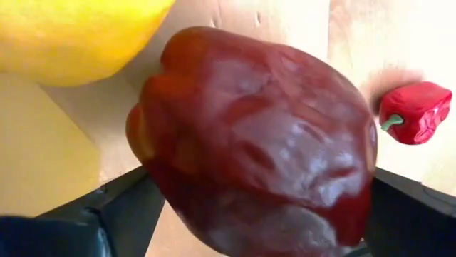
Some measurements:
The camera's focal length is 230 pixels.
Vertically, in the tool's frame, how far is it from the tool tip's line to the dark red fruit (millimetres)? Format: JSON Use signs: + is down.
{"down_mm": -30}
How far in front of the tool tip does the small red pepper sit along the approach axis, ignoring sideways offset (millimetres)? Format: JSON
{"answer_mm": 22}
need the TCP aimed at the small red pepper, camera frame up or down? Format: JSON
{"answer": "up"}
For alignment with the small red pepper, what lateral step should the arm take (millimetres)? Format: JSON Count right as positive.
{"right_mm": 88}
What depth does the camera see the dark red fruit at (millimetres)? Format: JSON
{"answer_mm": 62}
